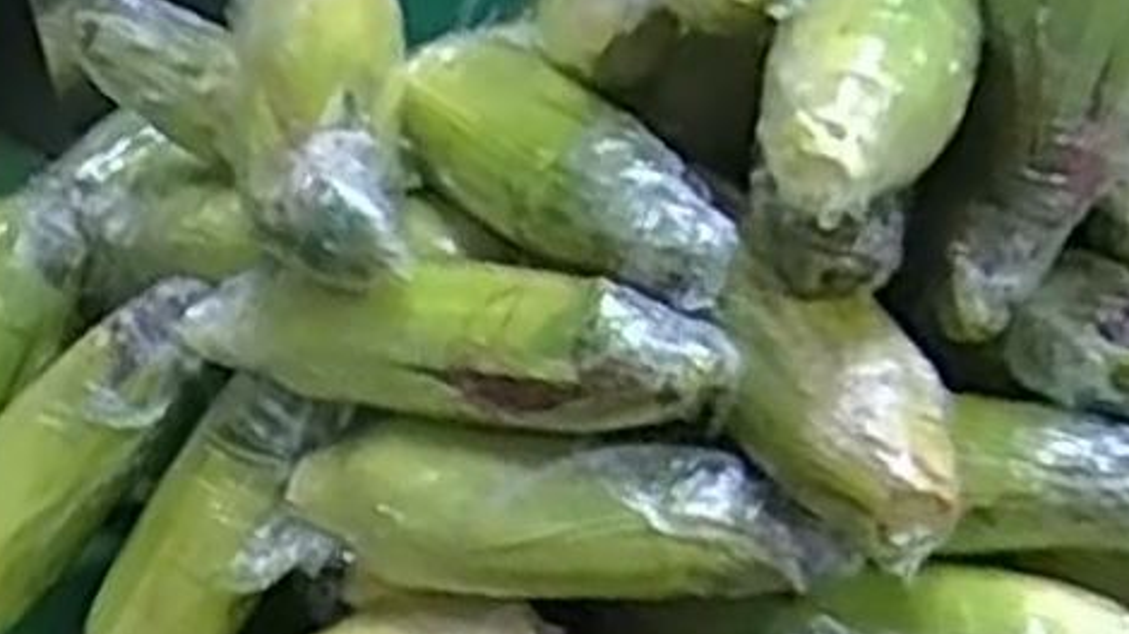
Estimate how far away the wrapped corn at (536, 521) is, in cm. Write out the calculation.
Opposite edges: (283, 499), (838, 546)
Real size ≈ 20.0 cm
Size in the image = √((838 − 283)² + (546 − 499)²) = 557 px
Focal length ≈ 1670 px
Depth = focal length × real size ÷ size in the image = 1670 × 20.0 ÷ 557 = 60.0 cm
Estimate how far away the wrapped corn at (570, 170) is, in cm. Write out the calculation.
Opposite edges: (405, 69), (727, 284)
Real size ≈ 14.2 cm
Size in the image = √((727 − 405)² + (284 − 69)²) = 387 px
Depth = focal length × real size ÷ size in the image = 1670 × 14.2 ÷ 387 = 61.3 cm
